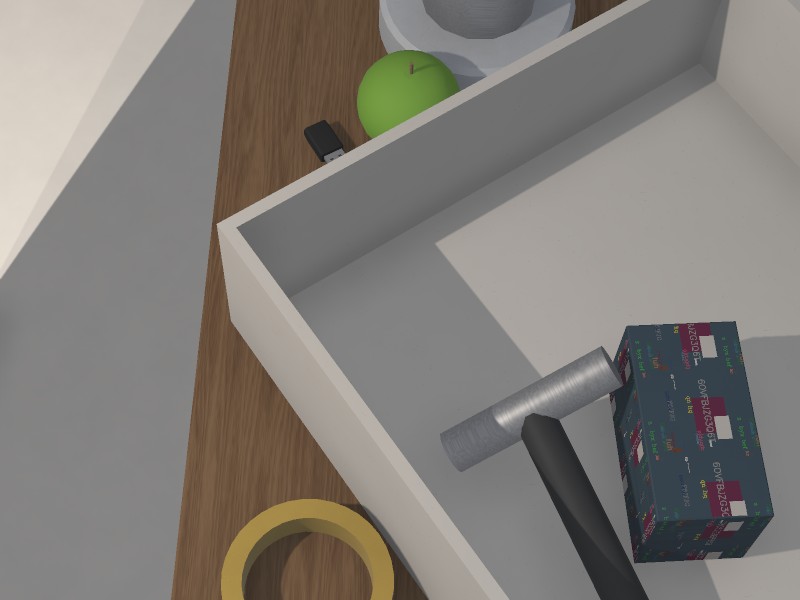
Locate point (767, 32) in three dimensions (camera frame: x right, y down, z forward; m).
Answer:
(0.245, -0.178, 0.960)

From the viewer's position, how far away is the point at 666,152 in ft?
3.307

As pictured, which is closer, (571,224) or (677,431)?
(677,431)

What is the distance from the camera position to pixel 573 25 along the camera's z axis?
106.3cm

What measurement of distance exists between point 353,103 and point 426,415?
0.811 feet

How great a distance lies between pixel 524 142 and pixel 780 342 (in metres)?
0.214

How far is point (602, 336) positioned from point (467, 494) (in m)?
0.142

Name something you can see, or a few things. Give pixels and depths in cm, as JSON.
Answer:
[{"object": "plug", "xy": [324, 141], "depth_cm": 99.4}, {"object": "box", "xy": [688, 443], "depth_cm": 82.2}]

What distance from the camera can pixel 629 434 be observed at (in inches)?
33.92

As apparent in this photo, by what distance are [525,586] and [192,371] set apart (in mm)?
918

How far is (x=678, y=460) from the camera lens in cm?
81.7

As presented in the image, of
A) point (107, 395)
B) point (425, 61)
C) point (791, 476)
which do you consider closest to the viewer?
point (791, 476)

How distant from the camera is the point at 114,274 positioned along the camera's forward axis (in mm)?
1770

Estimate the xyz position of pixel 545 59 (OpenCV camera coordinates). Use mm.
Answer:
(91, -150, 899)

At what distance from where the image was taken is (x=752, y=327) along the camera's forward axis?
94.4cm

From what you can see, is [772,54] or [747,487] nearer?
[747,487]

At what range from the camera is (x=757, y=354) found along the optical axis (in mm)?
934

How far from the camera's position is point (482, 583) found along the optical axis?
28.91 inches
